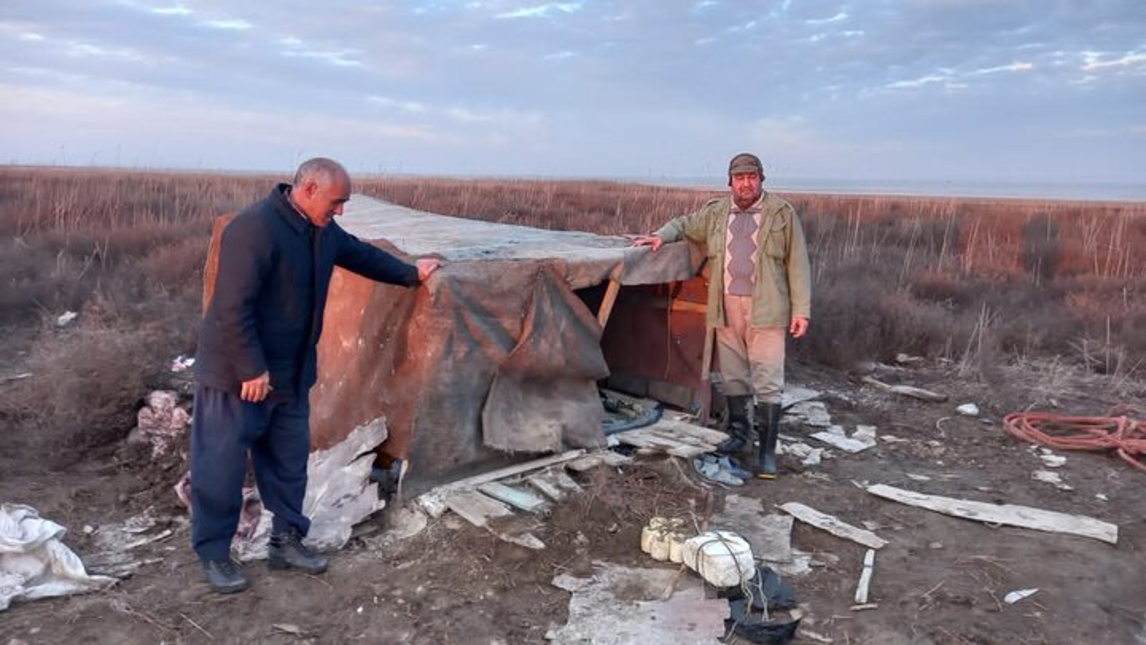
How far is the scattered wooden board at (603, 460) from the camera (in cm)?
493.9
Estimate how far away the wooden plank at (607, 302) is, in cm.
523.0
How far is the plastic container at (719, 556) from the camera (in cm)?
385.9
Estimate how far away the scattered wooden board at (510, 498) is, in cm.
450.8
